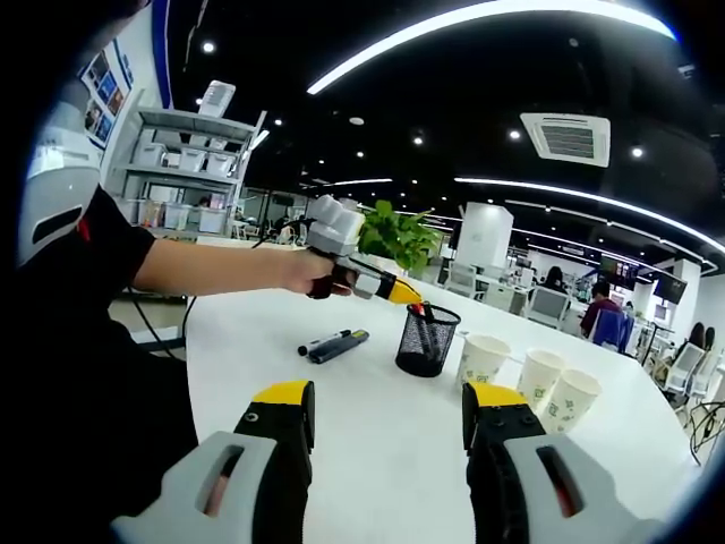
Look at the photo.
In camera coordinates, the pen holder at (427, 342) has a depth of 13.4 inches.
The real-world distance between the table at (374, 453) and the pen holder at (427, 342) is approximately 7.5 inches.
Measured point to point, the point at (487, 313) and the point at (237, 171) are 101.6 inches apart.
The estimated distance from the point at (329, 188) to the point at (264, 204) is 61.7 inches.
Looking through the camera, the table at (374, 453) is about 6.9 inches away.
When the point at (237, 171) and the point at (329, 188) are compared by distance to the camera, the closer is the point at (237, 171).
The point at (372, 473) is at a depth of 6.0 inches.
